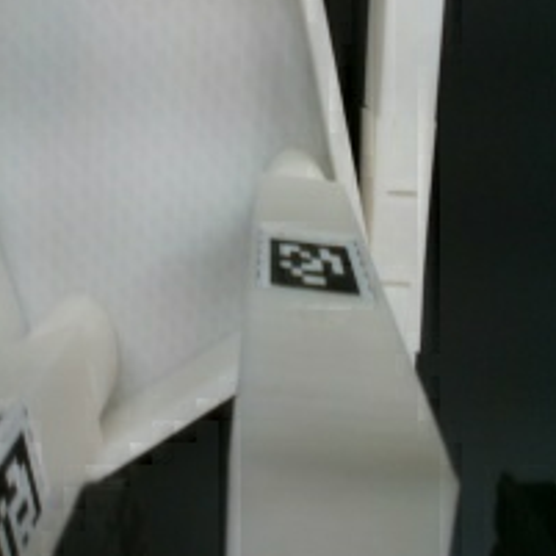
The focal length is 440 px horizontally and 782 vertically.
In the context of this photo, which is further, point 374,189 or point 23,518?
point 374,189

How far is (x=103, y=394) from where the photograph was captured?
186 millimetres

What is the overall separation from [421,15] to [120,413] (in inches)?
6.12

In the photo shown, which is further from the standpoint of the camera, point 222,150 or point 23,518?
point 222,150

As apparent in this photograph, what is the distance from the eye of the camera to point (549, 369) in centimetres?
21.1

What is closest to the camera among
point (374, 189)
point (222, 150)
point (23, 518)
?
point (23, 518)

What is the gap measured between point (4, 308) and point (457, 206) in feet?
0.663

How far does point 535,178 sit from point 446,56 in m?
0.053

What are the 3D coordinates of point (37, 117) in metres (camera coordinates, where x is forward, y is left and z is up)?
(0.186, 0.101, 0.038)

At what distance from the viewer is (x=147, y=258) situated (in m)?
0.197

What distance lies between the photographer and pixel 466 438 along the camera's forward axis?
0.714 ft

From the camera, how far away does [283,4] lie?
0.589 feet

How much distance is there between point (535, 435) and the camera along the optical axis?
0.217m

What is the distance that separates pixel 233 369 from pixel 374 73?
9.0cm

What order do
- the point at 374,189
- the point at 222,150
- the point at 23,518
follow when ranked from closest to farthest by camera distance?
the point at 23,518, the point at 374,189, the point at 222,150

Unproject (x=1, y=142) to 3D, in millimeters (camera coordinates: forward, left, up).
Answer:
(188, 116, 32)

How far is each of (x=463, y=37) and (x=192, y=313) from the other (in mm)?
137

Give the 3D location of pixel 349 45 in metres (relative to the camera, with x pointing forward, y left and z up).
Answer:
(0.185, -0.030, 0.055)

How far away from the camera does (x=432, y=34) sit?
0.512ft

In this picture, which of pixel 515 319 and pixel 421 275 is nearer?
pixel 421 275

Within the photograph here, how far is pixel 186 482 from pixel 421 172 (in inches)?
5.55

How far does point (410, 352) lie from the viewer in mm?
176

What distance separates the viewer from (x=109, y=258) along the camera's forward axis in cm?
19.7
